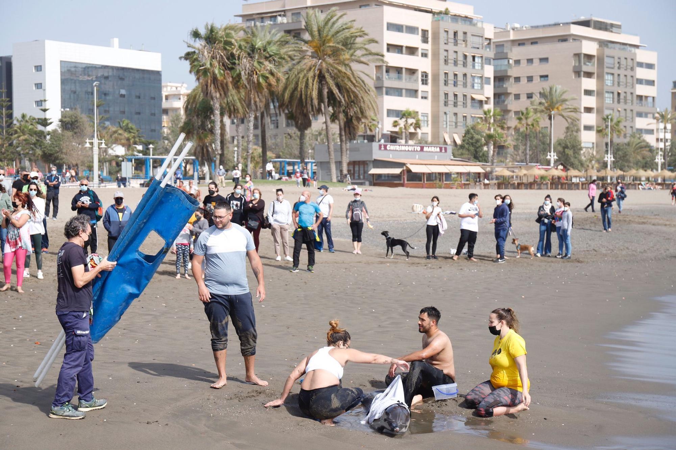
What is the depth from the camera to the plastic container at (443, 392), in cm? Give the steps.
Edges: (433, 393), (458, 390)
Real span across the view ≈ 23.5 cm
Span in pixels = sqrt((458 - 433)^2 + (393 - 390)^2) = 25 px
Focal length ≈ 710 px
Depth = focal length * real span / span in pixels = 710 * 23.5 / 25 = 667.4 cm
